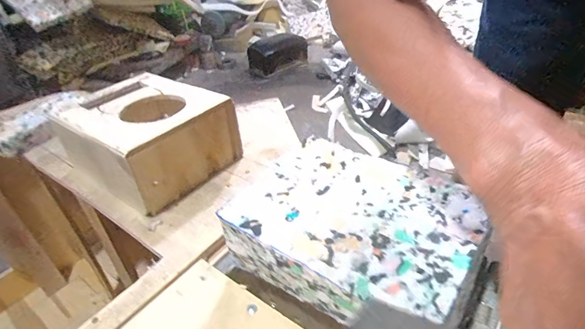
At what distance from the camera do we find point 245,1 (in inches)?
106.41

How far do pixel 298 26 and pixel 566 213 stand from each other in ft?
8.09

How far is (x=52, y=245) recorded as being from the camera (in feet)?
2.83

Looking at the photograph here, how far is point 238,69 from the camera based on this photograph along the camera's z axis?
7.336 ft

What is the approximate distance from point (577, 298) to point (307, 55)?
2.20 meters

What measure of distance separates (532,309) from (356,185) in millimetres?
230

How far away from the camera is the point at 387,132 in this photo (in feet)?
4.53

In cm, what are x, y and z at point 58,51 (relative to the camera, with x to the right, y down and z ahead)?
(-102.0, -49.5, 154.0)

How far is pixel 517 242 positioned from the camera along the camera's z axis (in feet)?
0.50

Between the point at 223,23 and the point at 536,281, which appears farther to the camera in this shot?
the point at 223,23

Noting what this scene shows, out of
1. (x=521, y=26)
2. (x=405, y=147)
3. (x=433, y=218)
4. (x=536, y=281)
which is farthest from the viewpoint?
(x=405, y=147)

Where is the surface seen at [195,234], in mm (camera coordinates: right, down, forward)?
(-115, 83, 418)

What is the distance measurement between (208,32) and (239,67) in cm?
29.5

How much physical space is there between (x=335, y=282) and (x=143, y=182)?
26.2cm

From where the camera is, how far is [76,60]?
5.266 feet

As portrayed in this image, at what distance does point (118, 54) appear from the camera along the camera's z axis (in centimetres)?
183.1

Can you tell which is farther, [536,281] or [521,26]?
[521,26]

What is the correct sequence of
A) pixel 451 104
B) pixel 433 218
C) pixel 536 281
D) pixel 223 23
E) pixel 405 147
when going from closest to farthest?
pixel 536 281 → pixel 451 104 → pixel 433 218 → pixel 405 147 → pixel 223 23

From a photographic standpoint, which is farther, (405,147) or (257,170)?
(405,147)

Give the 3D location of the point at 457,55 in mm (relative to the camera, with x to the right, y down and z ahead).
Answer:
(100, -66, 214)

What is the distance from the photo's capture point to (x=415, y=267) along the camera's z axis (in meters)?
0.27

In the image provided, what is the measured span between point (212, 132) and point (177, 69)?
173.6cm

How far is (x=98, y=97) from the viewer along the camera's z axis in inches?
20.18
